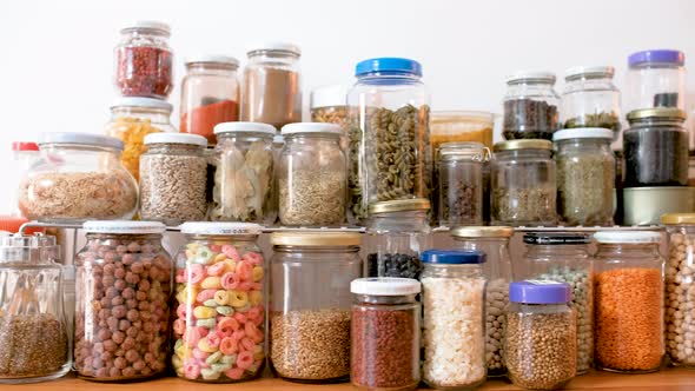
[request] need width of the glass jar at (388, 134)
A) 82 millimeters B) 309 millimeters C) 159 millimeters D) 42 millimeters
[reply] A
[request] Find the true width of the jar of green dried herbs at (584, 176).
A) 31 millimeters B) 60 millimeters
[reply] B
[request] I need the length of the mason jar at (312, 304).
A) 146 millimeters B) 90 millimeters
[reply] A
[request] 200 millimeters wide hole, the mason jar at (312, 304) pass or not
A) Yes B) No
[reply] A
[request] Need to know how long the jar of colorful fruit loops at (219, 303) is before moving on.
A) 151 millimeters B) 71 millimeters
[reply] A
